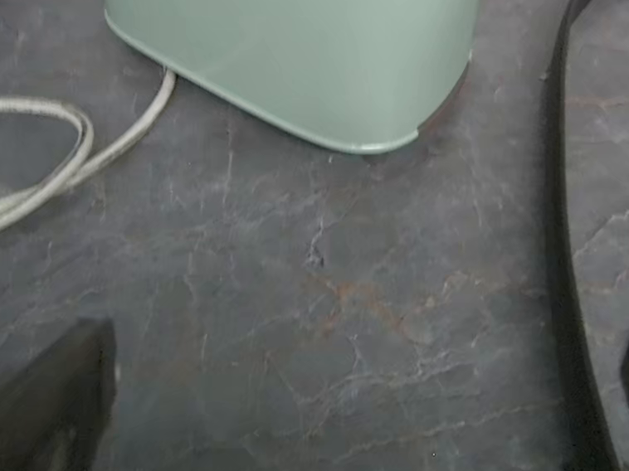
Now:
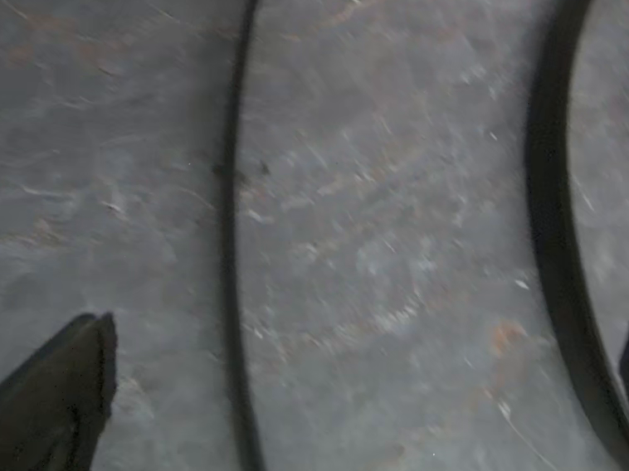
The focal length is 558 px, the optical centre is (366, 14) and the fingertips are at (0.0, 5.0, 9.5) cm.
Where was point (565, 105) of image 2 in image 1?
out of view
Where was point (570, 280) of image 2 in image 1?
out of view
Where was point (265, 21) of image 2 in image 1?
[577, 271]
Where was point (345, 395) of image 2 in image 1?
out of view
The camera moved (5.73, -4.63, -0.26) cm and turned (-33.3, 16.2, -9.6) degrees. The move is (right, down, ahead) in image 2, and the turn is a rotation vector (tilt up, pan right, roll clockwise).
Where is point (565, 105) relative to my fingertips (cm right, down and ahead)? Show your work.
Match in image 1: out of view, so can't triangulate
Depth: about 30.4 cm
Right of the camera: about 10.8 cm
Down from the camera: about 4.6 cm
From the fingertips = (right, down, depth) - fingertips = (10.8, 4.6, 30.4) - (0.0, 5.0, 9.5) = (10.8, -0.4, 20.9) cm
Between the fingers? no
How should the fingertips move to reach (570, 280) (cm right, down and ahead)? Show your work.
Match in image 1: out of view, so can't triangulate
Depth: about 28.2 cm
Right of the camera: about 10.3 cm
Down from the camera: about 12.6 cm
From the fingertips = (right, down, depth) - fingertips = (10.3, 12.6, 28.2) - (0.0, 5.0, 9.5) = (10.3, 7.6, 18.7) cm
Between the fingers? no
